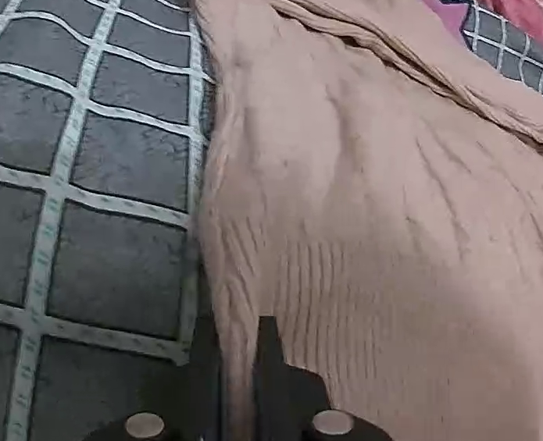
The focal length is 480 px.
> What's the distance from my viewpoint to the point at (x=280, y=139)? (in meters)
0.162 meters
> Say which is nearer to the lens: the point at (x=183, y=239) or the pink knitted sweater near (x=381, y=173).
The point at (x=183, y=239)
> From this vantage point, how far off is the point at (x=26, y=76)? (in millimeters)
140 millimeters
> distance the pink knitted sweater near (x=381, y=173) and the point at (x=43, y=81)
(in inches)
5.0 inches
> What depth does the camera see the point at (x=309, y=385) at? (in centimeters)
9.5 centimeters
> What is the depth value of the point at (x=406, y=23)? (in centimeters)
41.6 centimeters
